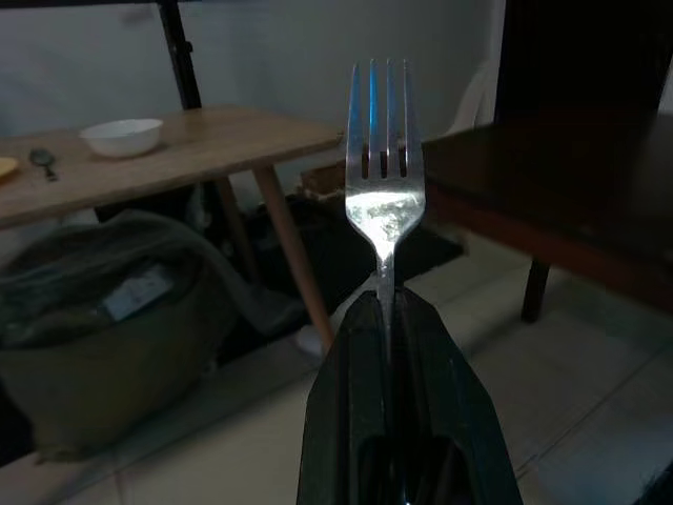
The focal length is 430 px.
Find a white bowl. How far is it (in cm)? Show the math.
Pixel: (127, 137)
Opposite edges: (86, 142), (159, 135)
Size in pixels = √((159 − 86)² + (142 − 135)²) = 73 px
Actual size ≈ 12.7 cm
Distance = focal length × actual size / size in pixels = 430 × 12.7 / 73 = 74.8 cm
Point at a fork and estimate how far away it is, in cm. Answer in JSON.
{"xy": [384, 199], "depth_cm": 12.1}
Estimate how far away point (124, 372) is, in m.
0.867
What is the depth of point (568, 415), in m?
0.945
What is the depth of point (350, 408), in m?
0.069
